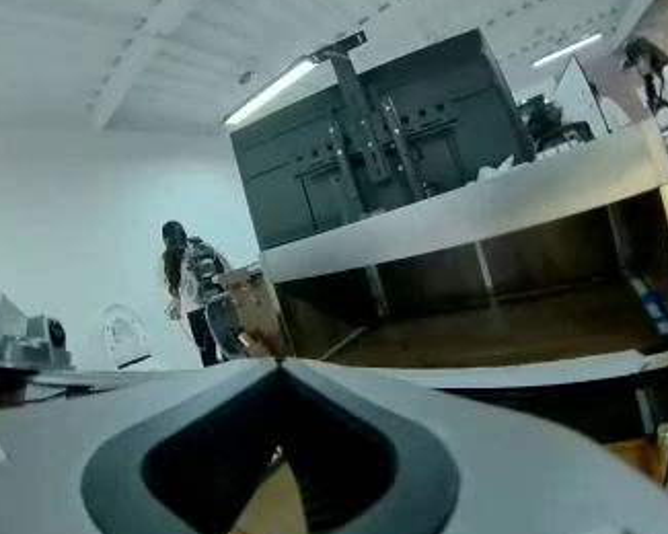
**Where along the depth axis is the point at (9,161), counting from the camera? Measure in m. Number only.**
1.592

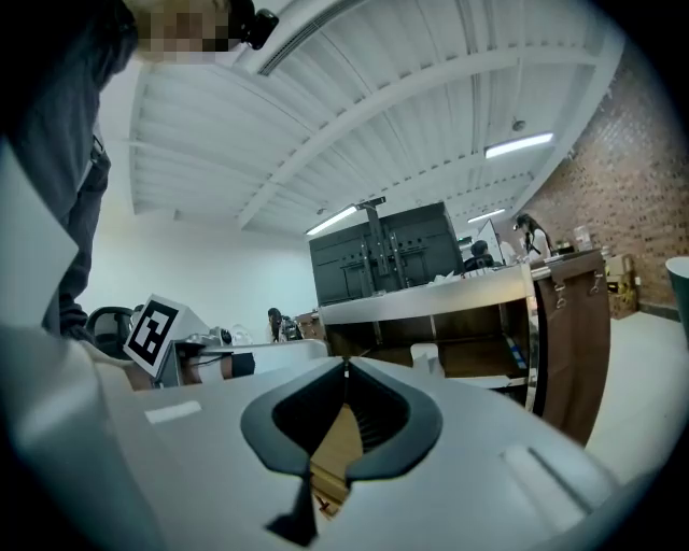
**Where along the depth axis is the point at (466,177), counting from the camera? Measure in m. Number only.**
2.592

